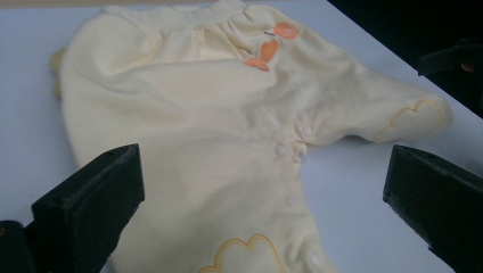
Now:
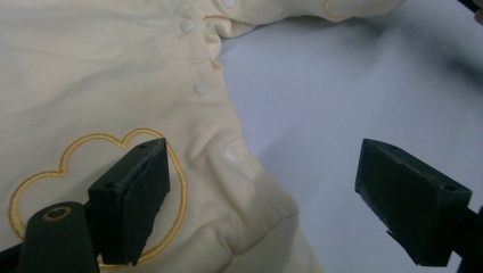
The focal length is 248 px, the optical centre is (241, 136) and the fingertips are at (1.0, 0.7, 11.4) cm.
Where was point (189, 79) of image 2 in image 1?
[282, 193]
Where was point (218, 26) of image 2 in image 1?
[300, 150]
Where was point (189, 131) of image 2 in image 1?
[286, 236]
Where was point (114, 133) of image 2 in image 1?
[242, 238]
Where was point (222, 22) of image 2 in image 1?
[302, 145]
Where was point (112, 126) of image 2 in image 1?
[240, 232]
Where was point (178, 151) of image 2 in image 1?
[280, 253]
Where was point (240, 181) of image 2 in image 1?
out of view
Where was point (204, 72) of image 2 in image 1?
[292, 188]
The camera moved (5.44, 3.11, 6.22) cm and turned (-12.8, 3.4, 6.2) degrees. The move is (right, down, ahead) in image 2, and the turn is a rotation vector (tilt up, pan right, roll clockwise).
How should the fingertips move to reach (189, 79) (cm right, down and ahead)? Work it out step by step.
Same point in image 1: (282, 193)
Lens distortion: small
Corrected for the turn = (282, 193) rotated by (12.8, -3.4, -6.2) degrees = (269, 133)
Disparity in x = 269 − 189 = 80 px
Pixels from centre = 269 − 241 = 28 px
Depth = (focal length × move right − pixels from centre × move ahead) ÷ disparity = (248 × 5.44 − 28 × 6.22) ÷ 80 = (1349.12 − 174.16) ÷ 80 = 1174.96 ÷ 80 = 14.7 cm
Right of the camera = (x − centre x) × depth ÷ focal length = (189 − 241) × 14.7 ÷ 248 = -3.1 cm
Down from the camera = (y − centre y) × depth ÷ focal length = (79 − 136) × 14.7 ÷ 248 = -3.4 cm
From the fingertips = (right, down, depth) − fingertips = (-3.1, -3.4, 14.7) − (1.0, 0.7, 11.4) = (-4.1, -4.1, 3.3) cm
Between the fingers? no
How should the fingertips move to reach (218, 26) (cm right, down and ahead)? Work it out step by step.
Same point in image 1: (300, 150)
Lens distortion: small
Corrected for the turn = (300, 150) rotated by (12.8, -3.4, -6.2) degrees = (284, 89)
Disparity in x = 284 − 218 = 66 px
Pixels from centre = 284 − 241 = 43 px
Depth = (focal length × move right − pixels from centre × move ahead) ÷ disparity = (248 × 5.44 − 43 × 6.22) ÷ 66 = (1349.12 − 267.46) ÷ 66 = 1081.66 ÷ 66 = 16.4 cm
Right of the camera = (x − centre x) × depth ÷ focal length = (218 − 241) × 16.4 ÷ 248 = -1.5 cm
Down from the camera = (y − centre y) × depth ÷ focal length = (26 − 136) × 16.4 ÷ 248 = -7.3 cm
From the fingertips = (right, down, depth) − fingertips = (-1.5, -7.3, 16.4) − (1.0, 0.7, 11.4) = (-2.5, -8.0, 5.0) cm
Between the fingers? no
